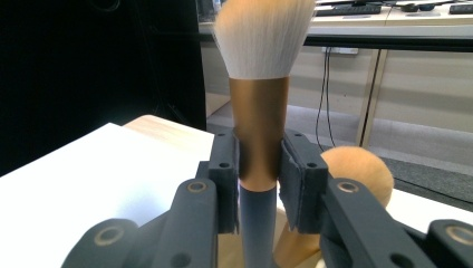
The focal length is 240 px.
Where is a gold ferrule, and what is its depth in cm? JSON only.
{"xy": [258, 95], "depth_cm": 7.4}
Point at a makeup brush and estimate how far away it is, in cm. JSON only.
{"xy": [261, 26], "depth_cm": 6.8}
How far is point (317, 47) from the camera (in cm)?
125.4
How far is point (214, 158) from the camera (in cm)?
7.1
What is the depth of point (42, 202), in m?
0.377
